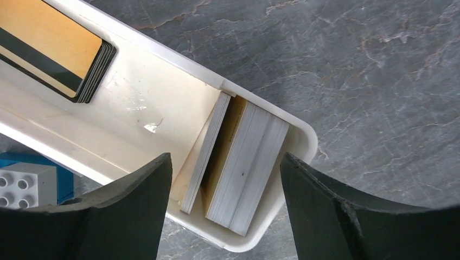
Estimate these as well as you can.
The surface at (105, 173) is 6.0 centimeters above the table.
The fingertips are 5.8 centimeters off the table.
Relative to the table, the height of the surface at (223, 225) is 5.6 centimeters.
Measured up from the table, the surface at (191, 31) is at 0.0 centimeters.
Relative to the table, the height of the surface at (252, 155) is 5.5 centimeters.
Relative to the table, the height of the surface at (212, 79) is 6.3 centimeters.
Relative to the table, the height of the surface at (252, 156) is 5.5 centimeters.
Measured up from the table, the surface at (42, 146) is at 6.2 centimeters.
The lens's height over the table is 20.2 centimeters.
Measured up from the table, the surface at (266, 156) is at 5.5 centimeters.
